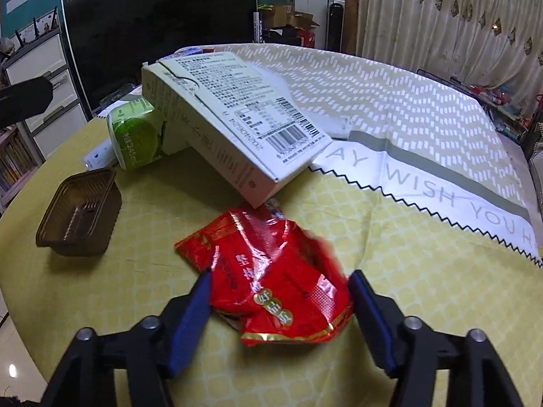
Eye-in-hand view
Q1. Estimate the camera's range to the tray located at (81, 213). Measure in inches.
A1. ~6.0 in

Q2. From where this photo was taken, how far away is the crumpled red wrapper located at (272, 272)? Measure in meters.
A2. ~0.109 m

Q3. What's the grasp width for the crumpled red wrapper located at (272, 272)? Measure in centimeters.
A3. ~5.9 cm

